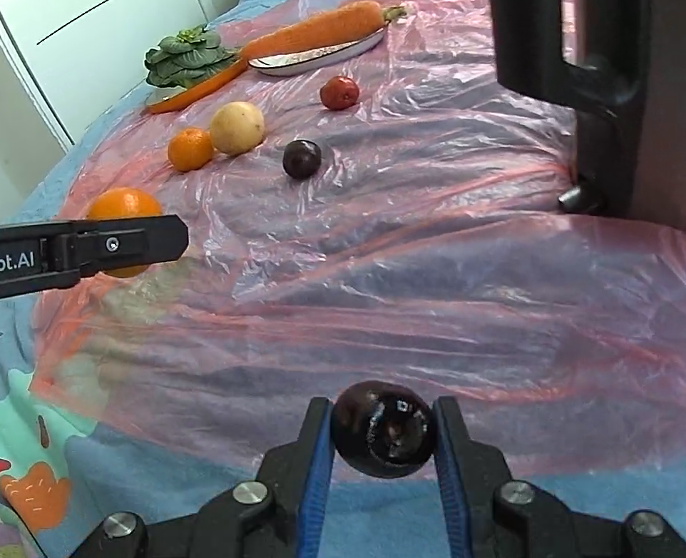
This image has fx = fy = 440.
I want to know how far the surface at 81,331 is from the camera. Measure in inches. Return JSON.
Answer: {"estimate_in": 11.4}
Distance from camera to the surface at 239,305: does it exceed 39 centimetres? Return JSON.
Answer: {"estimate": false}
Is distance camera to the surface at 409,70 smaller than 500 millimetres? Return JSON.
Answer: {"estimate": true}
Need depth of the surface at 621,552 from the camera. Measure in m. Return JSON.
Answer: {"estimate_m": 0.054}
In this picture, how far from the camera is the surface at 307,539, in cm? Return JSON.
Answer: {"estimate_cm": 7.0}
